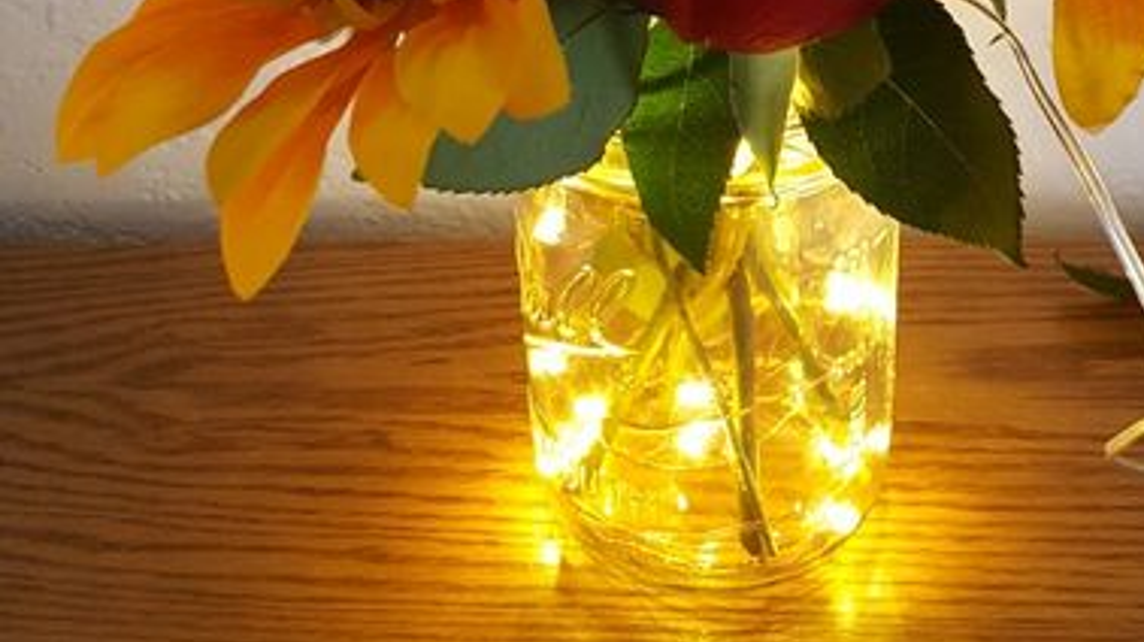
real distance the glass jar near 709,367 to the clear wire near 1142,295:
12.1 centimeters.
d(the flower stem near 749,416, the surface at 797,573):
5.4 centimeters.
distance camera to the flower stem near 749,416:
64.0 centimeters.
the glass jar near 709,367 range from camera:
63.4 centimeters.
